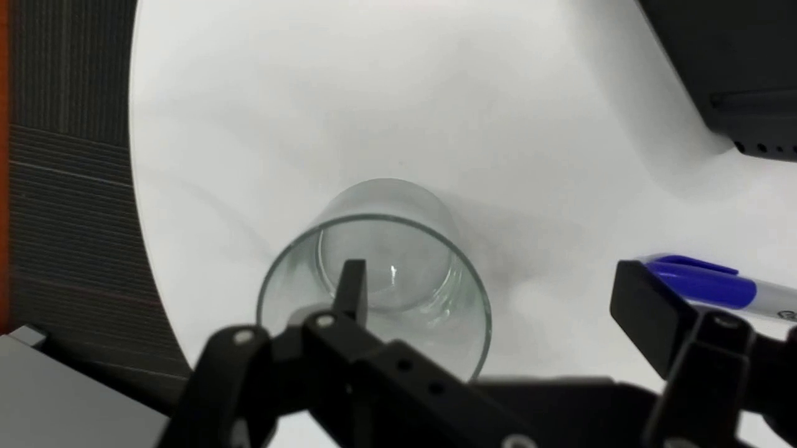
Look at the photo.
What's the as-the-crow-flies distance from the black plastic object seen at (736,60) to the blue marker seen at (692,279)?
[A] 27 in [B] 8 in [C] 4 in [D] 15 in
C
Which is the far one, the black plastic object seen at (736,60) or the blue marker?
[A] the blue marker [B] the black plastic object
A
